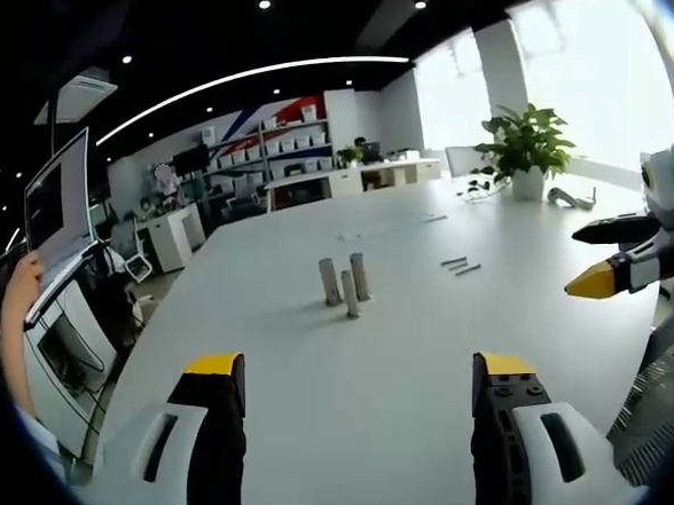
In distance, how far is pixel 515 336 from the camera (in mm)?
204

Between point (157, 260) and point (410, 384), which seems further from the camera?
point (157, 260)

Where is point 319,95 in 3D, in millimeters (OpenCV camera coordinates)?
(-473, -3674, 4854)

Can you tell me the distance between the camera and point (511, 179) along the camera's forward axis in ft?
2.305

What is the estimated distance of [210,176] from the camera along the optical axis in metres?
4.831

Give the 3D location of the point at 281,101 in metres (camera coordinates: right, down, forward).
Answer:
(-1.348, -3.503, 4.780)

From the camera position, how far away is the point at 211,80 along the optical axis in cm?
305.8

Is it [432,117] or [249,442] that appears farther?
[432,117]

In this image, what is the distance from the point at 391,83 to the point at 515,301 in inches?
224.97

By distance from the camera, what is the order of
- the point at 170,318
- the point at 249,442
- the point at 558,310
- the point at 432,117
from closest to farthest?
the point at 249,442 < the point at 558,310 < the point at 170,318 < the point at 432,117

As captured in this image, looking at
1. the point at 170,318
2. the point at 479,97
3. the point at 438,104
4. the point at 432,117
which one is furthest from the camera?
the point at 432,117

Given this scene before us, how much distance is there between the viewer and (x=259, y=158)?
4.821 metres

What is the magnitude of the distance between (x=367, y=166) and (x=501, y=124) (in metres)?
2.786

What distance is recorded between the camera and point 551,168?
545 mm

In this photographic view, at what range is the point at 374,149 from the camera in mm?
3650

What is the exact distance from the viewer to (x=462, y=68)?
2405 mm

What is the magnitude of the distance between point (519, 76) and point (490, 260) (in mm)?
2799

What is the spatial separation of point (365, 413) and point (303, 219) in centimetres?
74.3

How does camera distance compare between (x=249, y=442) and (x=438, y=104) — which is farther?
(x=438, y=104)

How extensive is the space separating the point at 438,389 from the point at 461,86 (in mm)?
3929

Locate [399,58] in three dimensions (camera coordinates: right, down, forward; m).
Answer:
(1.055, -3.492, 3.248)

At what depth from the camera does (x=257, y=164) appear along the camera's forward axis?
4.889 m

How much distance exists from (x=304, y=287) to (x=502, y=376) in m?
0.348
